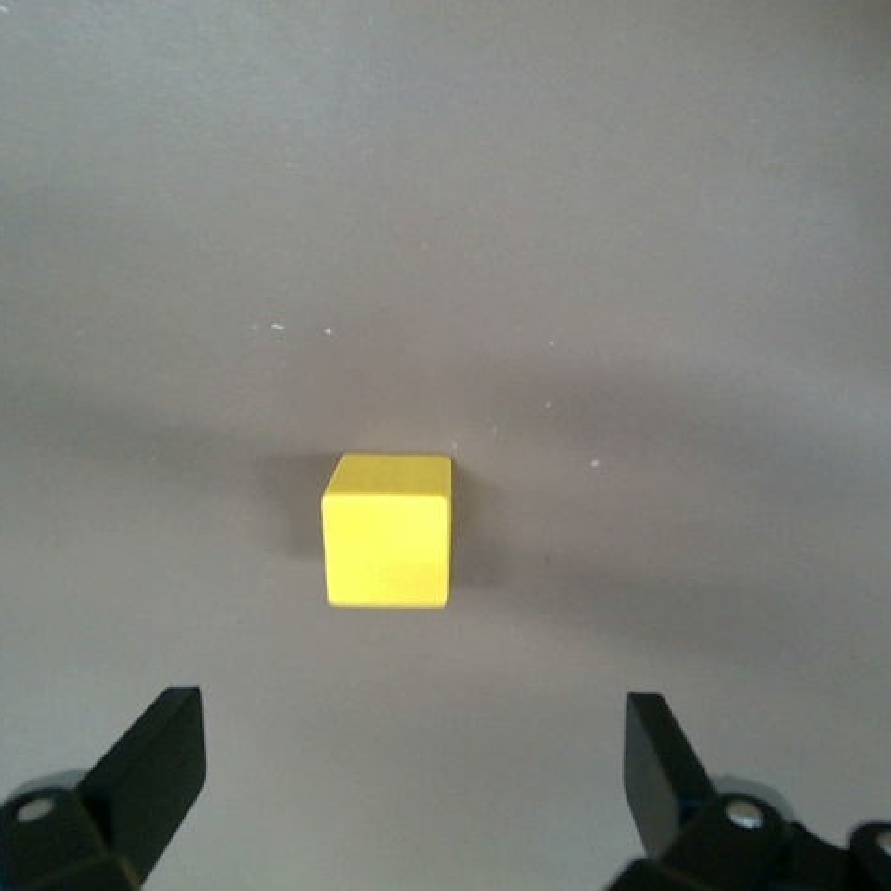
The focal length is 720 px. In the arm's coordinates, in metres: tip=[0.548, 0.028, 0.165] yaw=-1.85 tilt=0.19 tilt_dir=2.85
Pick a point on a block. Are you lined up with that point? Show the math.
Block: pixel (388, 531)
Spot straight below the gripper: (438, 506)
Offset right in the image ≈ -0.020 m
Offset up in the image ≈ -0.011 m
Image right, in the arm's axes = (cos(yaw), sin(yaw)) = (cos(-1.85), sin(-1.85)) = (-0.276, -0.961)
Image up, in the arm's axes = (-sin(yaw), cos(yaw)) = (0.961, -0.276)
Move = offset right × image right + offset up × image up = -0.020 × (-0.276, -0.961) + (-0.011) × (0.961, -0.276) = (-0.005, 0.022) m
Goal = tip + move = (0.548, 0.028) + (-0.005, 0.022) = (0.543, 0.050) m
Distance to move = √((-0.005)² + 0.022²) = 0.023 m
Lined up (within 0.02 m)? 0.023 ≥ 0.02, so no
